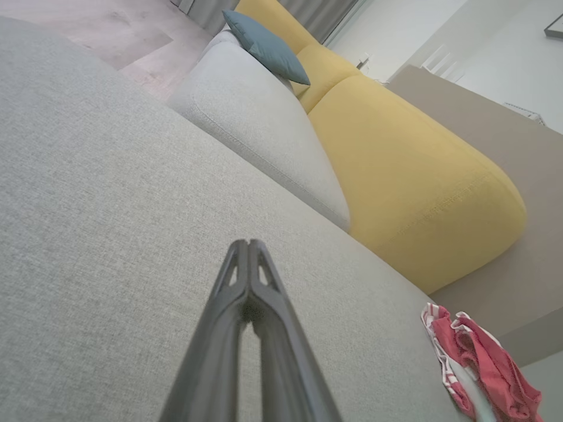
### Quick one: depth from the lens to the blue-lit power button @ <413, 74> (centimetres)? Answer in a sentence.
This image doesn't seem to have a blue-lit power button in it.

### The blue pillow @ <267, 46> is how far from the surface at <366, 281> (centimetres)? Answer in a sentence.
The vector from the surface at <366, 281> to the blue pillow @ <267, 46> has a length of 152.6 cm.

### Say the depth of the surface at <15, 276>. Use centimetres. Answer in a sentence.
From the viewpoint of this photo, the surface at <15, 276> is 13.4 cm away.

